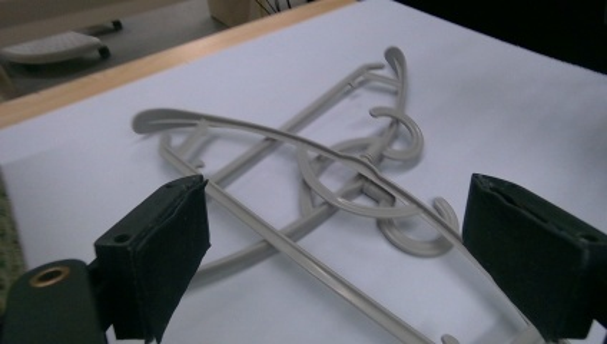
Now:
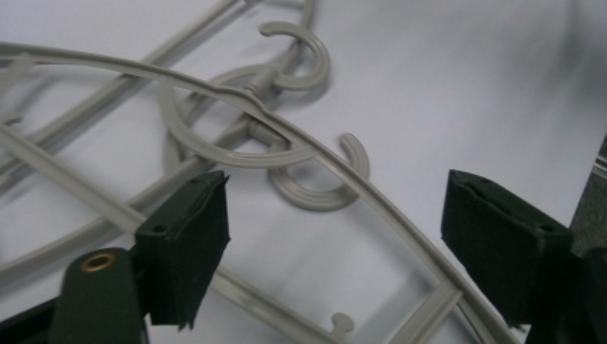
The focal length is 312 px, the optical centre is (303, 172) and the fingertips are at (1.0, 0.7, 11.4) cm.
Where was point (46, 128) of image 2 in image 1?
[219, 172]
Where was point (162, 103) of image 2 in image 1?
[299, 161]
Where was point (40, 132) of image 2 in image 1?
[217, 175]
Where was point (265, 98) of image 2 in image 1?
[375, 164]
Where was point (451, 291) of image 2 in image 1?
[538, 334]
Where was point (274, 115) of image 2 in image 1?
[383, 177]
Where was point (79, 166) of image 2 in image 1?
[242, 201]
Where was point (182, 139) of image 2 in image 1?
[315, 189]
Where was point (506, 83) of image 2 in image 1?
[577, 162]
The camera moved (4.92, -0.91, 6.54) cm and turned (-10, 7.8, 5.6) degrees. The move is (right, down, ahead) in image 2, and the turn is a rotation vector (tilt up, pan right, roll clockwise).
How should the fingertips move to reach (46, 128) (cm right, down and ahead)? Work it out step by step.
In image 1: (219, 172)
Lens distortion: small
With the camera's turn undone = (219, 172) rotated by (10, -7.8, -5.6) degrees = (168, 127)
Parallax in x = 168 - 46 = 122 px
Pixels from centre = 168 - 303 = -135 px
Depth = (focal length × move right - pixels from centre × move ahead) / parallax = (312 × 4.92 - (-135) × 6.54) / 122 = (1535.04 - (-882.9)) / 122 = 2417.94 / 122 = 19.8 cm
Right of the camera ≈ -16.5 cm
Down from the camera ≈ -2.8 cm
Offset = (right, down, depth) - fingertips = (-16.5, -2.8, 19.8) - (1.0, 0.7, 11.4) = (-17.5, -3.5, 8.4) cm
Is that point where the fingertips would close? no
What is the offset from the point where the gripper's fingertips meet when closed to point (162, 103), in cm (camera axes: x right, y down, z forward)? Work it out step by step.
In image 1: (299, 161)
Lens distortion: small
With the camera's turn undone = (299, 161) rotated by (10, -7.8, -5.6) degrees = (252, 108)
Parallax in x = 252 - 162 = 90 px
Pixels from centre = 252 - 303 = -51 px
Depth = (focal length × move right - pixels from centre × move ahead) / parallax = (312 × 4.92 - (-51) × 6.54) / 90 = (1535.04 - (-333.54)) / 90 = 1868.58 / 90 = 20.8 cm
Right of the camera = (x - centre x) × depth / focal length = (162 - 303) × 20.8 / 312 = -9.4 cm
Down from the camera = (y - centre y) × depth / focal length = (103 - 172) × 20.8 / 312 = -4.6 cm
Offset = (right, down, depth) - fingertips = (-9.4, -4.6, 20.8) - (1.0, 0.7, 11.4) = (-10.4, -5.3, 9.4) cm
Is that point where the fingertips would close? no
